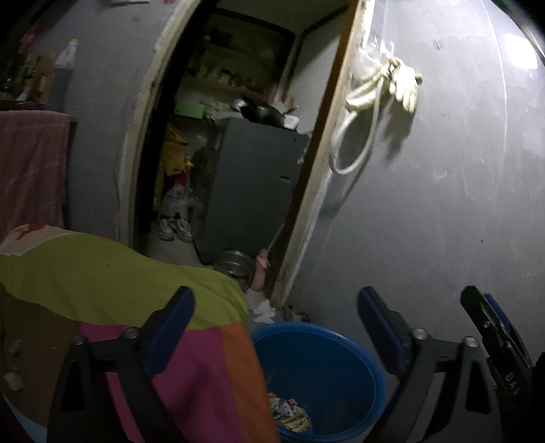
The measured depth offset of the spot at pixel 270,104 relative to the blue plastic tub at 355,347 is one hundred forty-two centimetres.
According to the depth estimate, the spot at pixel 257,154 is one hundred eight centimetres from the camera.
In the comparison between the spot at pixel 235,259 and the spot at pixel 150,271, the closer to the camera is the spot at pixel 150,271.
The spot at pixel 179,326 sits eight centimetres from the camera.
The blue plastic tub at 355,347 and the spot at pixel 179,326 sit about forty centimetres from each other.
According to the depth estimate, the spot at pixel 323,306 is eighty-eight centimetres from the camera.
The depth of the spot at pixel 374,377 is twenty-eight centimetres.
